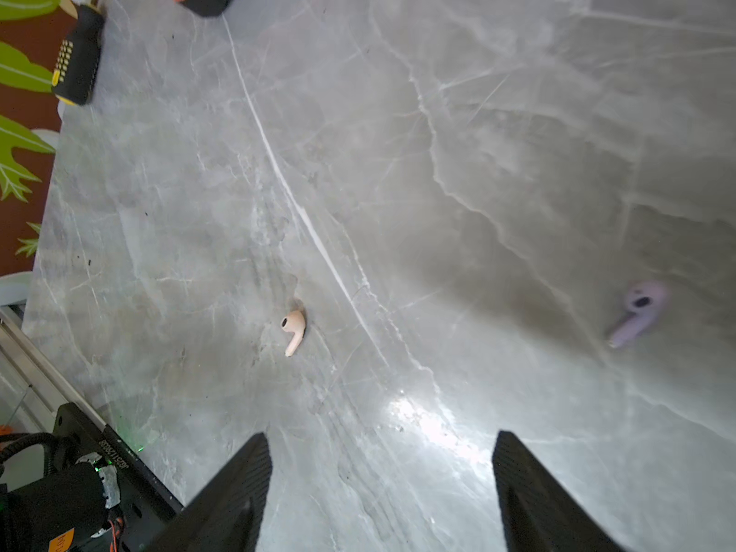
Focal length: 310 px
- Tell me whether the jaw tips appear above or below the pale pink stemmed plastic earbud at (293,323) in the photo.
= Below.
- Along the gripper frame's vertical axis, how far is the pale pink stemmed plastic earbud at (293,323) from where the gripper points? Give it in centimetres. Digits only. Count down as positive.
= 3.6
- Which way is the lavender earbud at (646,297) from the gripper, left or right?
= right
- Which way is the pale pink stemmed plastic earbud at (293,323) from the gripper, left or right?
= left
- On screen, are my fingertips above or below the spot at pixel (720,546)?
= Above.
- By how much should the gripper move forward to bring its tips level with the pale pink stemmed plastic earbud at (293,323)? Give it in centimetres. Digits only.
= 11.5
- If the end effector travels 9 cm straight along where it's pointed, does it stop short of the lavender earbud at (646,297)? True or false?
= False.
